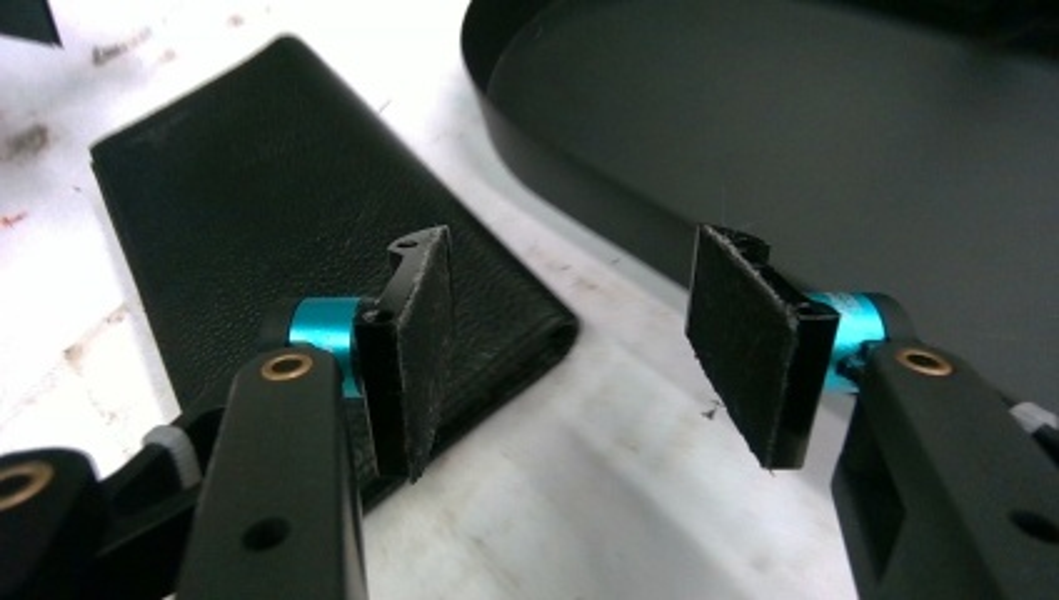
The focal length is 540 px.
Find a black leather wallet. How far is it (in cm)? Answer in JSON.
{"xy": [263, 183], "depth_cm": 18.2}
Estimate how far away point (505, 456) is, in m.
0.134
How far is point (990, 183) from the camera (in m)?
0.150
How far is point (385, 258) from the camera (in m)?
0.154
